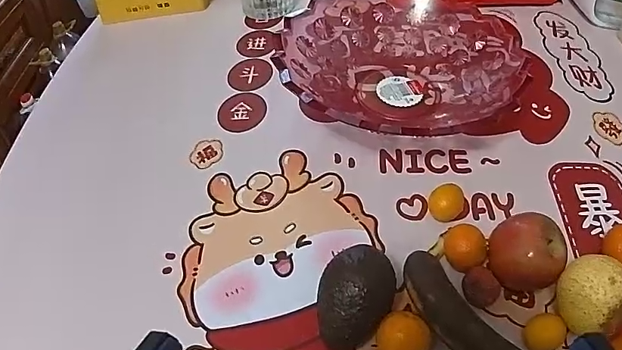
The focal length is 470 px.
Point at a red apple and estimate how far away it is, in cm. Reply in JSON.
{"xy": [527, 248], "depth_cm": 35.0}
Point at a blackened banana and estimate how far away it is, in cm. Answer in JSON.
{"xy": [443, 306], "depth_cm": 32.4}
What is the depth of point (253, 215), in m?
0.413
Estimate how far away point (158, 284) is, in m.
0.366
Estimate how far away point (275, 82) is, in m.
0.525
